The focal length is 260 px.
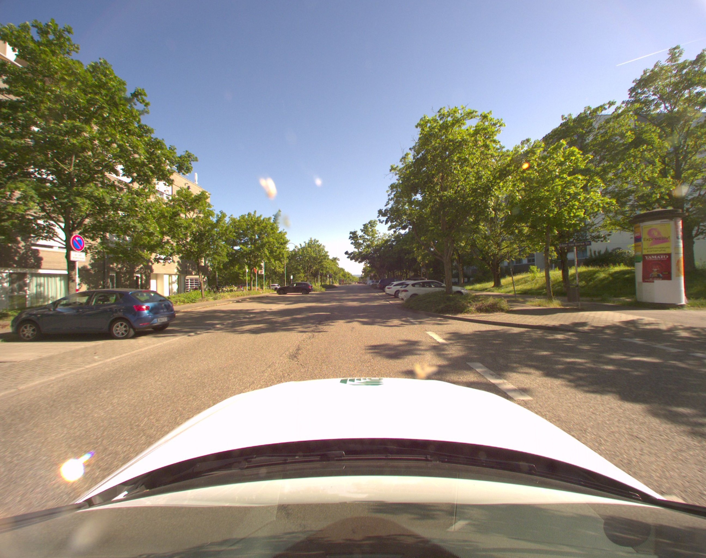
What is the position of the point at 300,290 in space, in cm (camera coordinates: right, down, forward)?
(-704, 155, 3220)

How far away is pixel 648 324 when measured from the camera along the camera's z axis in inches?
320

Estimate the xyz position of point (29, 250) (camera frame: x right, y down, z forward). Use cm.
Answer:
(-1775, -145, 1428)

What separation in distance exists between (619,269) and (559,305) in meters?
14.6

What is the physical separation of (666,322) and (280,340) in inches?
458

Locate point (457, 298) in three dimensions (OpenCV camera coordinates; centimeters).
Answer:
(472, 100, 1256)

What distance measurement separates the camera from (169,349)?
6.49 m

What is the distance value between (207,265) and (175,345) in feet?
90.9

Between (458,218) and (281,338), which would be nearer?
(281,338)

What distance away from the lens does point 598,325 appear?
27.1 ft

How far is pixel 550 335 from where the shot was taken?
7215 millimetres

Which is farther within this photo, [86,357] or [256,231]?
[256,231]

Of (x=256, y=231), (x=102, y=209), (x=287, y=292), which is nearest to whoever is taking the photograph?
(x=102, y=209)

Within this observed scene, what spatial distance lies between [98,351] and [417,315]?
10.3 metres

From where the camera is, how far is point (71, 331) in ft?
24.5

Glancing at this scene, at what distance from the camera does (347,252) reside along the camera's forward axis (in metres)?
48.2

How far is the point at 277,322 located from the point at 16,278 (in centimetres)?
1545

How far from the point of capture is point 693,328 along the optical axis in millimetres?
7446

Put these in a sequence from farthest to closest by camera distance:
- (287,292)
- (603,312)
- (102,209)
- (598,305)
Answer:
(287,292)
(598,305)
(102,209)
(603,312)

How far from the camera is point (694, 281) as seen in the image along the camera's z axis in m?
15.8

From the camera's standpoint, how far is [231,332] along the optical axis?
8415mm

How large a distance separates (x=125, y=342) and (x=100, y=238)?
699 centimetres

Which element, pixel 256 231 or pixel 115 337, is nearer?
pixel 115 337
